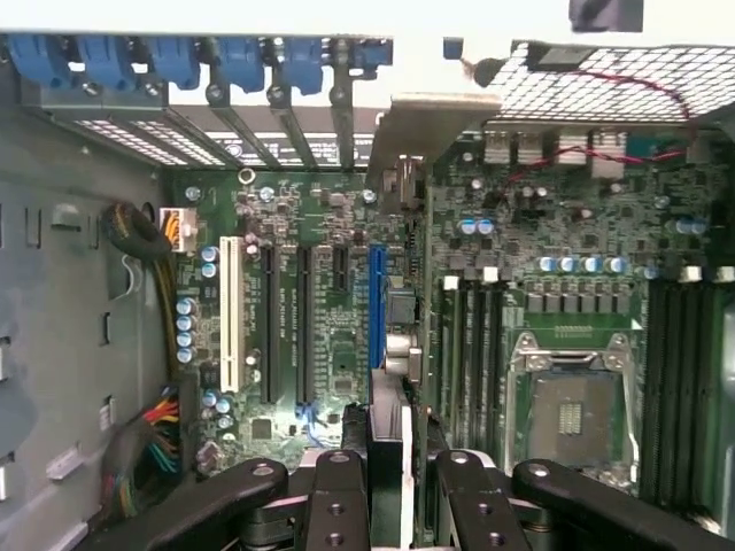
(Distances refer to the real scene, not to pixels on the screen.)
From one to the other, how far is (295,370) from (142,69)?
0.557 ft

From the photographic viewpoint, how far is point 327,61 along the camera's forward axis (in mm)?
144

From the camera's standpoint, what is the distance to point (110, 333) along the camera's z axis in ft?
0.68

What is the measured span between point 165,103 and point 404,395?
4.80 inches

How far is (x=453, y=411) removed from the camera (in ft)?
0.86

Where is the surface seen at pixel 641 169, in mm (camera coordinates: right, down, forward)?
(159, -65, 259)

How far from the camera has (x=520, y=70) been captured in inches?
6.40

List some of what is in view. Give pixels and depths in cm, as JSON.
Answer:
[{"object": "green motherboard", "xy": [311, 333], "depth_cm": 25.4}, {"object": "gpu", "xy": [389, 459], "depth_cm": 11.6}, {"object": "square processor socket", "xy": [571, 413], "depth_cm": 26.5}]

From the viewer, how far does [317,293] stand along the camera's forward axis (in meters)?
0.26

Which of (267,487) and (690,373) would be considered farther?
(690,373)

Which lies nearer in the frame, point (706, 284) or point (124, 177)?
point (124, 177)

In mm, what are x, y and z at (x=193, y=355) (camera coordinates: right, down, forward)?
(-99, 43, 258)

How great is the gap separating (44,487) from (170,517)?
0.388 ft

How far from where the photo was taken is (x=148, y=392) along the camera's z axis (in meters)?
0.24

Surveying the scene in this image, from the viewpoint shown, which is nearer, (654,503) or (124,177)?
(124,177)

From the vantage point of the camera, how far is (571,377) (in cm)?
26.3

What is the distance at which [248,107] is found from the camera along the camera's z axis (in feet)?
0.50

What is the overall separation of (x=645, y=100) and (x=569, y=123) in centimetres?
3.7
